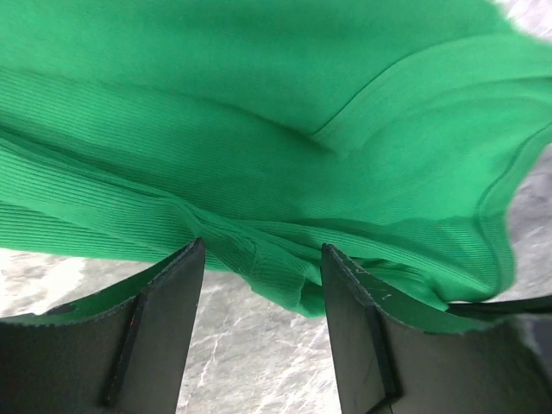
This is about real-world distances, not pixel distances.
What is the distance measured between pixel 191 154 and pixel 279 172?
45mm

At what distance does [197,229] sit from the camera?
160 millimetres

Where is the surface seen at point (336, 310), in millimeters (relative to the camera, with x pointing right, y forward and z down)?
(21, 114, 34)

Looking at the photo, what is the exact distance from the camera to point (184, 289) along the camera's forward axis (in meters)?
0.119

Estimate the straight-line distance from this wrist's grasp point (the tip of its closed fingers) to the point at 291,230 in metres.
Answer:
0.039

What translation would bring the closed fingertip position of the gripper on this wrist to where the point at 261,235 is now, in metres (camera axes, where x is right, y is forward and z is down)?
(-0.001, 0.028, -0.004)

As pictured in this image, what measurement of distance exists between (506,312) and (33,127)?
27.5 centimetres

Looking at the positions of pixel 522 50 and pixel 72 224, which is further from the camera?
pixel 522 50

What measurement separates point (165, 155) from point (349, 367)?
112 millimetres

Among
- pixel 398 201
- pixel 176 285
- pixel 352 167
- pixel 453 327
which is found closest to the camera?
pixel 453 327

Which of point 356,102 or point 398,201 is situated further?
point 398,201

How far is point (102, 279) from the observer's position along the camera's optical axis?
0.175 metres

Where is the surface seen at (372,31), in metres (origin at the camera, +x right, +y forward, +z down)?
(0.044, 0.150, -0.080)

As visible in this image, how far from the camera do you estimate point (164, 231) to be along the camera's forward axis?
0.508ft

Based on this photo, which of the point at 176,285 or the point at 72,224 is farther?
the point at 72,224

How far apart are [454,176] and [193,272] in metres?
0.180

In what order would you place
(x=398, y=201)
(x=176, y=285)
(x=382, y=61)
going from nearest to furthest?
(x=176, y=285)
(x=382, y=61)
(x=398, y=201)

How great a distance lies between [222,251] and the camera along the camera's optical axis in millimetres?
167

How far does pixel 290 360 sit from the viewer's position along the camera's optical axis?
265mm

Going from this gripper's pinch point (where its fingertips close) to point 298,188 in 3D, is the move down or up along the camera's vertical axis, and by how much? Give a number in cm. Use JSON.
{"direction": "up", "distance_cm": 2.9}

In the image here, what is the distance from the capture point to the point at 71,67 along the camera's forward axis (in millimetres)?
123

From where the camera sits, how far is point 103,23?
11.8 centimetres

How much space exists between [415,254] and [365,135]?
9.0 centimetres

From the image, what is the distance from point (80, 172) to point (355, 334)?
0.122 metres

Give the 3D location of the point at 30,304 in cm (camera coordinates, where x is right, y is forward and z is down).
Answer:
(-12.3, 16.8, 4.8)

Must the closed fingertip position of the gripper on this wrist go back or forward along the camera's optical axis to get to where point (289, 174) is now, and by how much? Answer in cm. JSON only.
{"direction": "forward", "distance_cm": 2.6}

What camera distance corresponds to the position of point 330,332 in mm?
127
